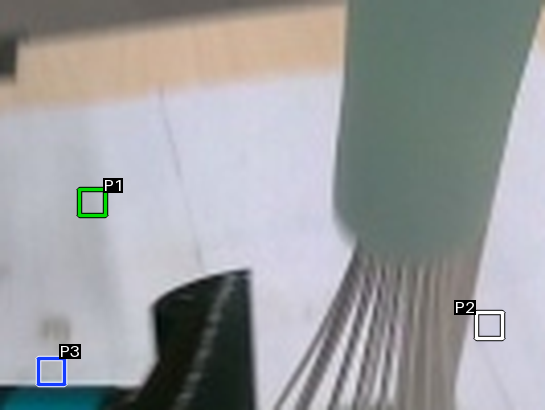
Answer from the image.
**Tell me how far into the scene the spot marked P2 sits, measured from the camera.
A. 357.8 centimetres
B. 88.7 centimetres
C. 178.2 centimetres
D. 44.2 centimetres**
D

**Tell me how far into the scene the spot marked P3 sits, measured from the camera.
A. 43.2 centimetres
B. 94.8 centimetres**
A

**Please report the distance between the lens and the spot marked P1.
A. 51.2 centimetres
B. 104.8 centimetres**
A

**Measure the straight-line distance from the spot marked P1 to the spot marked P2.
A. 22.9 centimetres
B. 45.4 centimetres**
A

